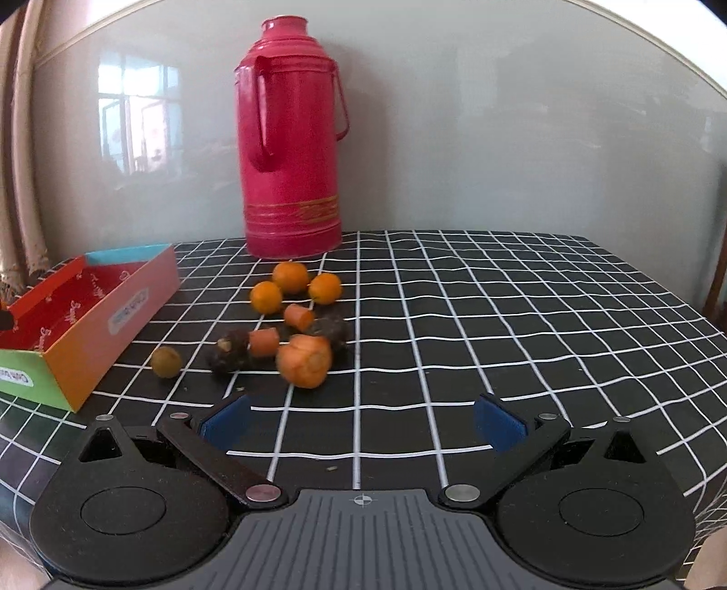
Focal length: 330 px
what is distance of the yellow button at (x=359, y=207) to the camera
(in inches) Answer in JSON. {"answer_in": null}
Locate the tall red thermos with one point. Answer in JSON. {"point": [291, 135]}
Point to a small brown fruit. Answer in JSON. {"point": [166, 361]}
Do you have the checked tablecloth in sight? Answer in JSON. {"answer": true}
